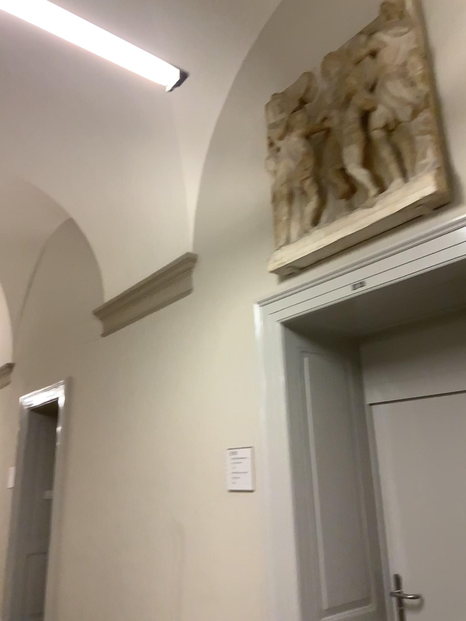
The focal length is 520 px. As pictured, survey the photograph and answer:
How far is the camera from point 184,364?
335 cm

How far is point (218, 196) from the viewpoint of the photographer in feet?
11.2

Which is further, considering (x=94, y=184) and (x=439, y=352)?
(x=94, y=184)

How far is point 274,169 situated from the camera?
2.71m

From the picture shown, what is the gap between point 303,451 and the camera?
2568 millimetres

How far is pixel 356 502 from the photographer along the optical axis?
2.69 meters

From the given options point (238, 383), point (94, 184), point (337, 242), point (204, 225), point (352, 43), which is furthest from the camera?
point (94, 184)

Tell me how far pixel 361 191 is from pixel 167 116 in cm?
191

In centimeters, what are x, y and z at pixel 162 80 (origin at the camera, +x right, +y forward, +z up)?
(-25, 187, 81)

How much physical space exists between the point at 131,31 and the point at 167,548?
310 cm

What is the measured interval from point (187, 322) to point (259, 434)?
1.05m

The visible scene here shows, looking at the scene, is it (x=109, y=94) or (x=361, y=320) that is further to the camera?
(x=109, y=94)

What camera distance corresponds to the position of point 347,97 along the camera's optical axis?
245 cm

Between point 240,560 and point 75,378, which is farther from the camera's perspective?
point 75,378

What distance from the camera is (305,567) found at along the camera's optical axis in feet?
7.92

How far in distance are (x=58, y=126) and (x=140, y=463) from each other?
2752 mm

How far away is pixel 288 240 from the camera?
2623mm

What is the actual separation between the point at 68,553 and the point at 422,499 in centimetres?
296

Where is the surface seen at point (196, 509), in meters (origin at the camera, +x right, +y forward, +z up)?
(-0.20, 2.98, -1.18)

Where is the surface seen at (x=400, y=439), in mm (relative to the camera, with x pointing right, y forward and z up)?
(887, 2727, -712)

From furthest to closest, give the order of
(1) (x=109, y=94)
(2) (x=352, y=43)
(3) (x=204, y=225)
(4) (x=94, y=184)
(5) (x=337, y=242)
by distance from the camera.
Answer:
(4) (x=94, y=184), (1) (x=109, y=94), (3) (x=204, y=225), (2) (x=352, y=43), (5) (x=337, y=242)

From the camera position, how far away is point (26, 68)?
13.0 feet

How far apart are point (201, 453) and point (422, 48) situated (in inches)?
92.4
